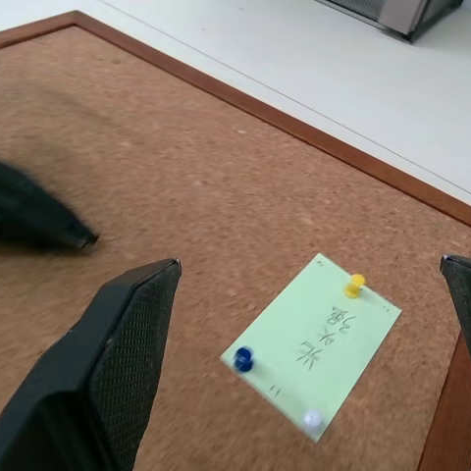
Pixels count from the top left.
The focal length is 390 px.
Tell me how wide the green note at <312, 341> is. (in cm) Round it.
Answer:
5 centimeters
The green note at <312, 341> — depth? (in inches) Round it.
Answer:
7 inches
